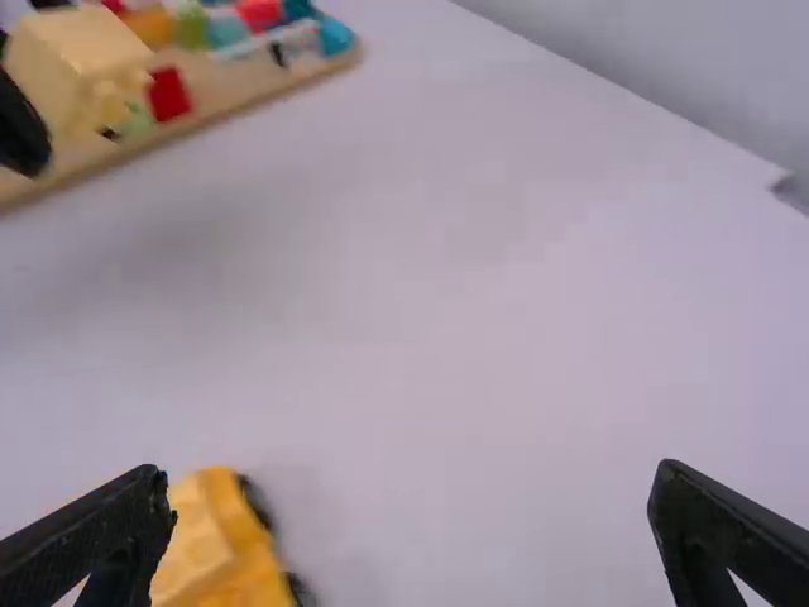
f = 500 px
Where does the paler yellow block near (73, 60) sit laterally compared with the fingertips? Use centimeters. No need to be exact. left: 11 centimeters
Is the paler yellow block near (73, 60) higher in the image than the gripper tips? yes
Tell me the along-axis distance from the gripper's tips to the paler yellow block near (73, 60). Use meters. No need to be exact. 0.11 meters
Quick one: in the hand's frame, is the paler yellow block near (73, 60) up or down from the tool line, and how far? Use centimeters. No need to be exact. up: 8 centimeters
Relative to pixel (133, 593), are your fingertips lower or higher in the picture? higher
